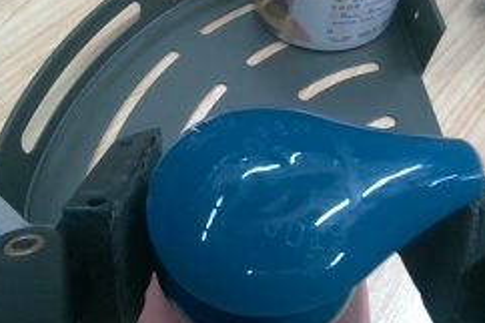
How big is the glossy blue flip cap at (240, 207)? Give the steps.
Real size ≈ 4.7 cm
Opposite edges: (148, 191), (409, 238)
Size in pixels = √((409 - 148)² + (238 - 191)²) = 265 px
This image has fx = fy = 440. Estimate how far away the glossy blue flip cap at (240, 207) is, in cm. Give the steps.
Distance from the camera = focal length · real size / size in pixels = 440 · 4.7 / 265 = 7.8 cm
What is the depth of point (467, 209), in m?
0.08
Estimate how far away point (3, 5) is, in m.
0.30
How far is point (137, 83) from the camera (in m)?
0.26
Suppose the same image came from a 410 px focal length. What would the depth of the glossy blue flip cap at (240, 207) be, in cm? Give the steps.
Distance from the camera = focal length · real size / size in pixels = 410 · 4.7 / 265 = 7.3 cm
